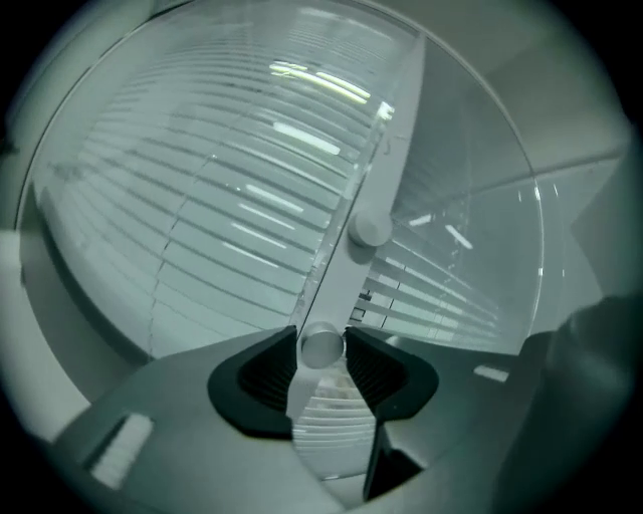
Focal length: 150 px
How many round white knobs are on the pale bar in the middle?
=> There are two round white knobs on the bar.
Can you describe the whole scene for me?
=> A gripper with dark, ridged fingertips reaches in from the bottom of a round, fisheye view. Between its fingers is a pale bar with round knobs, running up across a glossy, see-through surface. Rows of curved slats or lines and bright reflections show in that surface, and the surroundings are pale grey-green.
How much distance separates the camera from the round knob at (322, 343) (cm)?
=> 9.6 centimeters
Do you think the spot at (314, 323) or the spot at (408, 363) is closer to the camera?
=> The spot at (408, 363)
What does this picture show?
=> It shows a close-up fisheye view of a gripper with black fingertips at a pale bar with round knobs, set against a clear, shiny surface with ribbed lines behind it.
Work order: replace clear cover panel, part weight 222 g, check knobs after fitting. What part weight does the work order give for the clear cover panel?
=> The work order gives a part weight of 222 g.
